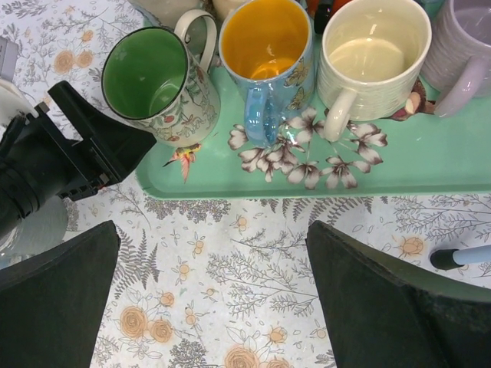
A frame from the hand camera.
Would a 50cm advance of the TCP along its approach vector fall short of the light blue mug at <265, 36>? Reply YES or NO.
NO
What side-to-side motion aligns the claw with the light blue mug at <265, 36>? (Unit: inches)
right by 2.2in
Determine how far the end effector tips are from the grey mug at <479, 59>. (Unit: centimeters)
around 28.9cm
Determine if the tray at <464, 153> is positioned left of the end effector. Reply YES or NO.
NO
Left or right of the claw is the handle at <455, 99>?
right
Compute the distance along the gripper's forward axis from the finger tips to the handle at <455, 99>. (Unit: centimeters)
around 16.5cm
